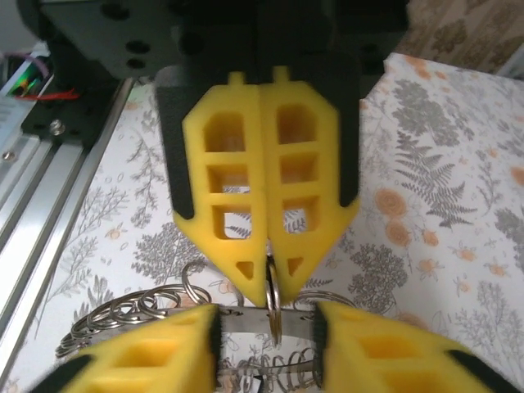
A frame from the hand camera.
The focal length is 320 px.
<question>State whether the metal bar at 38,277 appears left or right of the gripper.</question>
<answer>That's left.</answer>
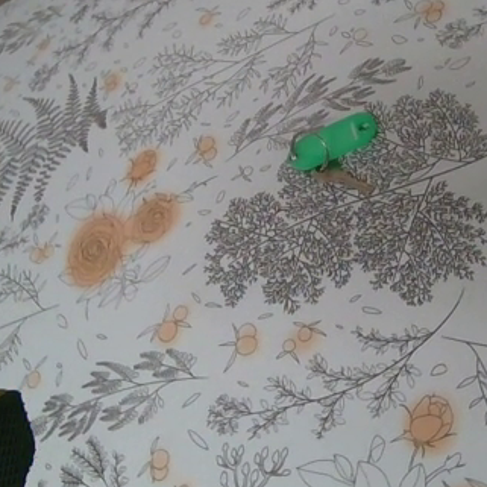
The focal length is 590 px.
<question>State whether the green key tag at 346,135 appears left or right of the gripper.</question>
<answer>That's right.</answer>
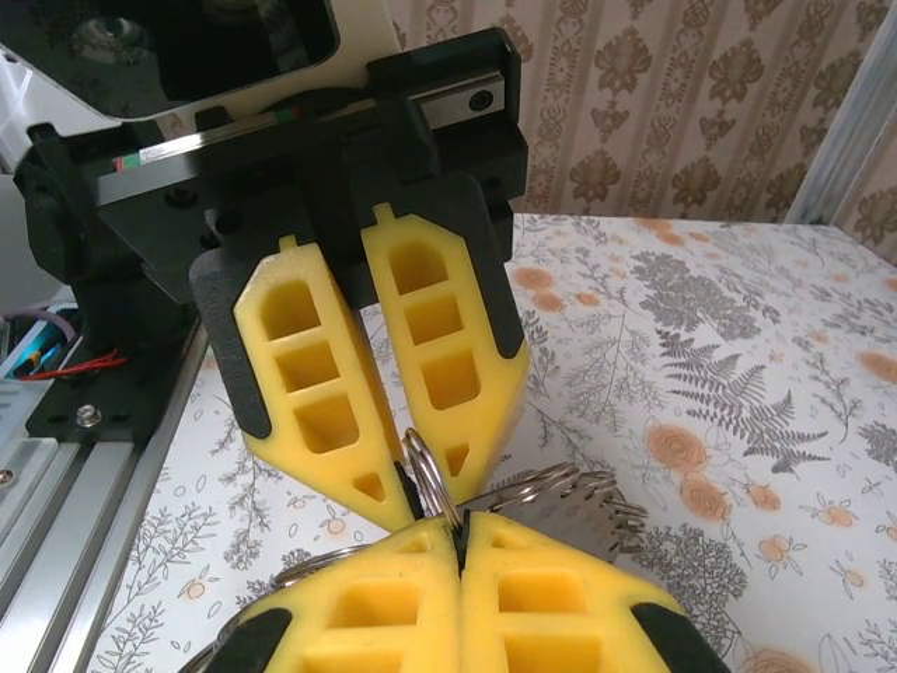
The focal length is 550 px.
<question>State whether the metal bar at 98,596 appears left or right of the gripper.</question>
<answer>That's left.</answer>
